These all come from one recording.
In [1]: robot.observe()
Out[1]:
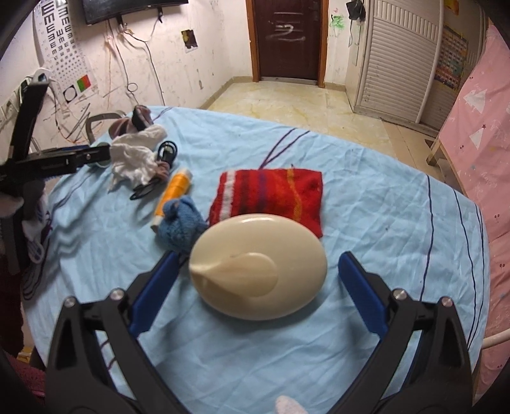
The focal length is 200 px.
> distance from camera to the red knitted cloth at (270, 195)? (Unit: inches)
Around 4.9 inches.
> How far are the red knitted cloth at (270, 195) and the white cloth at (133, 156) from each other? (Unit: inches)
I'd say 5.8 inches.
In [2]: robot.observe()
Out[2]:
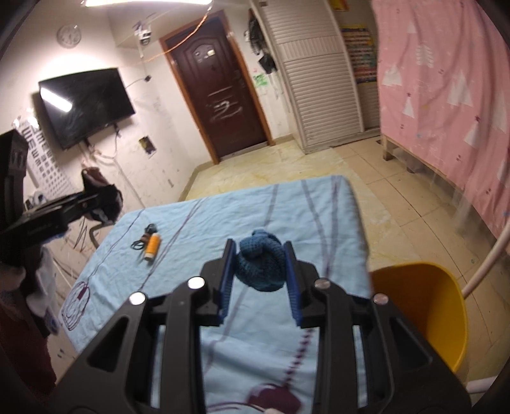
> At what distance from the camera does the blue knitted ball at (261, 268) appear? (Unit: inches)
It's roughly 4.2 inches from the lens.
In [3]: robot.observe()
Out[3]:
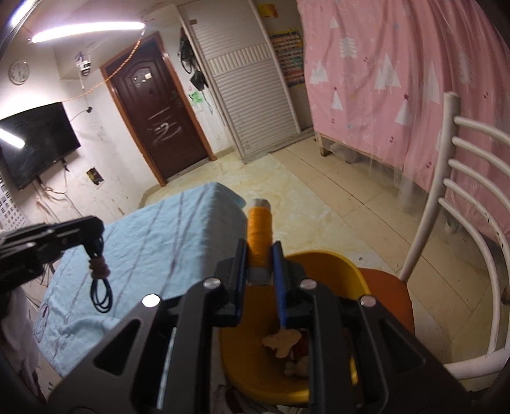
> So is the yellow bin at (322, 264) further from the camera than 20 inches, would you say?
nope
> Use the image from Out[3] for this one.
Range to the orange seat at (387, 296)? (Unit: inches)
Maybe 13.3 inches.
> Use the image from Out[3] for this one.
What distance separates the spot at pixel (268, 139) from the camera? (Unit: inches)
Looks like 84.6 inches.
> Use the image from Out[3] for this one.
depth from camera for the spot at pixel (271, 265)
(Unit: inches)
4.3 inches from the camera.
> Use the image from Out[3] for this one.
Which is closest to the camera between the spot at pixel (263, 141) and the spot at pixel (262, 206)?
The spot at pixel (262, 206) is closer.
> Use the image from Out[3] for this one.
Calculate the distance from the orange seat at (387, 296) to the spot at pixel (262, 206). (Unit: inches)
Straight line: 16.5 inches.
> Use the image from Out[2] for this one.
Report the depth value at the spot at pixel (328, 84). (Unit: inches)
It's about 64.8 inches away.
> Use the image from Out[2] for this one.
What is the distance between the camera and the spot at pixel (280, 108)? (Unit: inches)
Roughly 93.1 inches.
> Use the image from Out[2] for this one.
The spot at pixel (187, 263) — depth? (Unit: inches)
It's roughly 10.0 inches from the lens.
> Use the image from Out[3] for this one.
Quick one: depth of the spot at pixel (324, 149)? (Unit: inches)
68.3 inches from the camera.
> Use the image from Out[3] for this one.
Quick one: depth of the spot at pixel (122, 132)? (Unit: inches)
The spot at pixel (122, 132) sits about 80.9 inches away.
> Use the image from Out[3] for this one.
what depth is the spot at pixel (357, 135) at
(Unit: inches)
46.2 inches.
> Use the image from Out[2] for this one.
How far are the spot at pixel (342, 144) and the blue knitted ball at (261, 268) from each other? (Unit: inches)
I'd say 87.9 inches.
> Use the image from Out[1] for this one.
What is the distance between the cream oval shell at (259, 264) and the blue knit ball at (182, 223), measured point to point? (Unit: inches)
Somewhere around 2.2 inches.
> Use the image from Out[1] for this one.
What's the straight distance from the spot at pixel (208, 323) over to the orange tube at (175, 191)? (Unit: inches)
The distance is about 3.9 inches.
